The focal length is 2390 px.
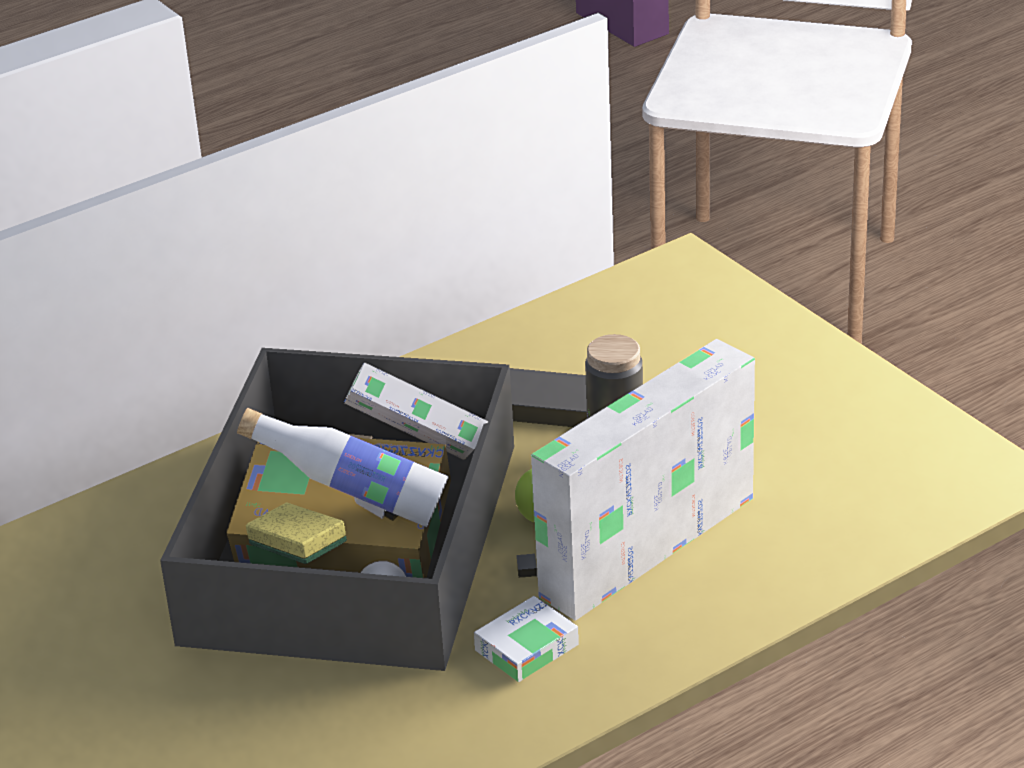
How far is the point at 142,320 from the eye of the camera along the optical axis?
9.883 feet

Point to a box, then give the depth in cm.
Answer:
[526, 638], 253.4 cm

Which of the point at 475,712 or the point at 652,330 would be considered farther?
the point at 652,330

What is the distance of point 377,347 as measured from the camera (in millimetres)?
3267

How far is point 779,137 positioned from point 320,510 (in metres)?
1.877

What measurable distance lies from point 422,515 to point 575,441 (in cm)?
19.4

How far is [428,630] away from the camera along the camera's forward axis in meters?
2.509

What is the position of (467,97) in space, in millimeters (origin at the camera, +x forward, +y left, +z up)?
(3155, 59, 378)

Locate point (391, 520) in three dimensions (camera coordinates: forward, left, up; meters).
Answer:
(2.631, 0.133, -0.150)

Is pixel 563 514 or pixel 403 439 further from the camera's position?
pixel 403 439

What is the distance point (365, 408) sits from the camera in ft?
8.983

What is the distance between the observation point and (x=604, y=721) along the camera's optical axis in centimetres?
246.4

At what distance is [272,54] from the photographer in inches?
221.08

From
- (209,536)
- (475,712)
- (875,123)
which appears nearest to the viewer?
(475,712)

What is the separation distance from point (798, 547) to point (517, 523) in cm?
32.1

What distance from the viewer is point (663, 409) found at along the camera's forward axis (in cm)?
256.7

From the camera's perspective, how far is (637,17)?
5.516m

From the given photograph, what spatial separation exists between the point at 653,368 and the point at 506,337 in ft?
0.658
